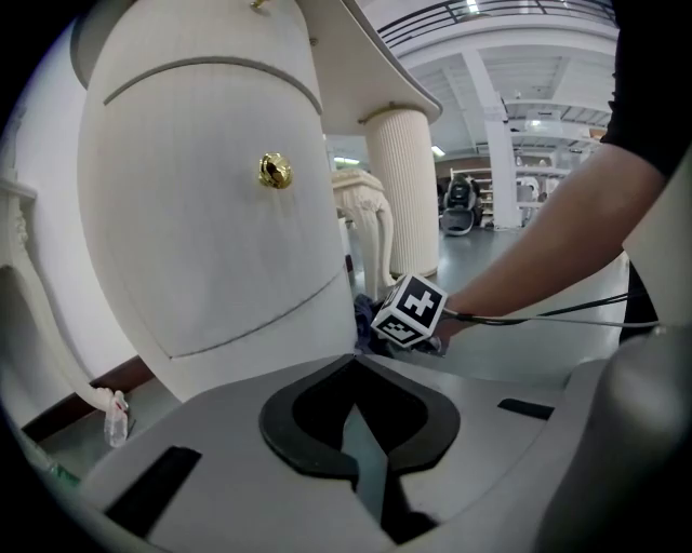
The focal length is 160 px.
Operator: What's the z-distance of the surface at (455, 202) from the camera?
Robot: 1.491m
Operator: Can you tell if the surface at (314, 382) is more than 0.2m away from the camera? Answer yes or no.
Robot: no
Operator: In the actual world, the surface at (455, 202) is how far from the surface at (342, 359)?
Robot: 1.990m
Operator: depth check: the surface at (449, 273) vs the surface at (342, 359), which is farther
Robot: the surface at (449, 273)
